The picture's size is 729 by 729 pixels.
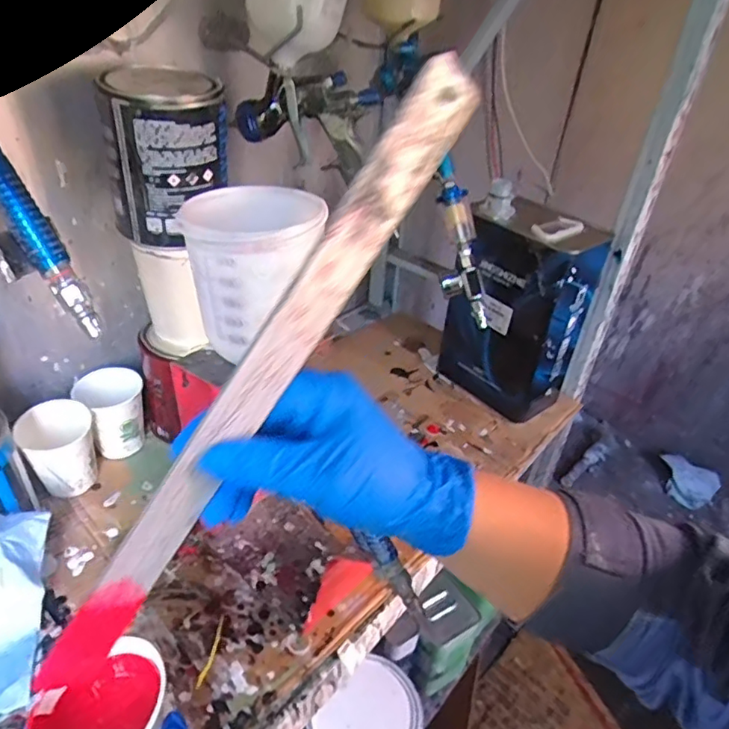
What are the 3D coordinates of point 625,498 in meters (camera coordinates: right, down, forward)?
(0.662, 0.340, 1.425)

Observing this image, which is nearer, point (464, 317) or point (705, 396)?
point (464, 317)

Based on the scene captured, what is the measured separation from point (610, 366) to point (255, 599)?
130.9 cm

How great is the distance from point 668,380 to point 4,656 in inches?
58.67

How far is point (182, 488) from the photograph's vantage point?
26.3 centimetres

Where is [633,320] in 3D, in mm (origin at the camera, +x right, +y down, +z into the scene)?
(699, -115, 1458)

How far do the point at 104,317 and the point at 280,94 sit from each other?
1.036 ft

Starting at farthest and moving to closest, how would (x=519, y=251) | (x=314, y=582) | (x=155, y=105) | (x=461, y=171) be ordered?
(x=461, y=171) → (x=519, y=251) → (x=314, y=582) → (x=155, y=105)

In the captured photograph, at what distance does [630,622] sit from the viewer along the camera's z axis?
324 millimetres

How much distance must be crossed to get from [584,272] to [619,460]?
0.968m

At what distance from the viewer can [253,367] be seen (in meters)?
0.253

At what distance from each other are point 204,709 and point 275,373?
0.339m

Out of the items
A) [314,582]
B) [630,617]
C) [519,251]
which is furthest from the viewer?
[519,251]

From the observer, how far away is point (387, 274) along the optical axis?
1.032 meters

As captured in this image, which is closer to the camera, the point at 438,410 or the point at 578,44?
the point at 438,410

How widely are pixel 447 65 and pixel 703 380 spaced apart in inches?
56.22

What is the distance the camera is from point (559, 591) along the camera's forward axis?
326mm

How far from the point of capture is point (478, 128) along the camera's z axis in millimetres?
1175

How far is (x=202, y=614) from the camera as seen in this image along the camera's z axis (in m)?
0.512

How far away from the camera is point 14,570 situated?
47.7 centimetres

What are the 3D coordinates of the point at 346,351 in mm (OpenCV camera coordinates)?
(-29, -21, 887)

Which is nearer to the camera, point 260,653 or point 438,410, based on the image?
point 260,653

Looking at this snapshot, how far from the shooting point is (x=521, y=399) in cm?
77.3
